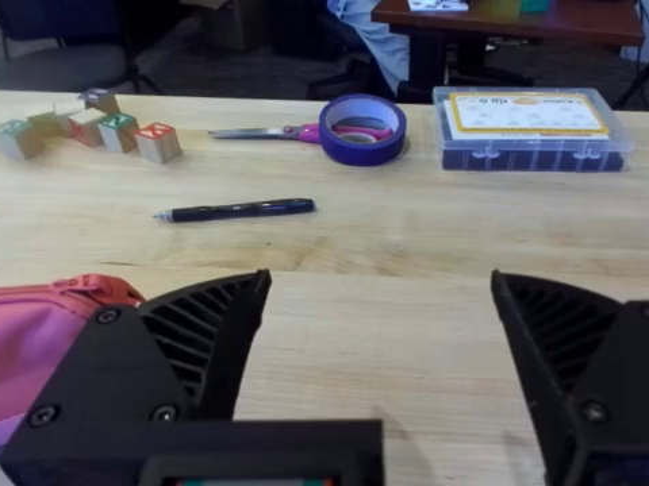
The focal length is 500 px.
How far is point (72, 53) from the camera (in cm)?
195.1
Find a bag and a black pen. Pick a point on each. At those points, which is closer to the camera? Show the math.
Bag: pixel (4, 353), depth ≈ 26.7 cm
Black pen: pixel (237, 209), depth ≈ 45.9 cm
Compare the depths: 26.7 < 45.9
Answer: bag
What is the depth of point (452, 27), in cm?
128.6
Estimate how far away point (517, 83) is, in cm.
268.0
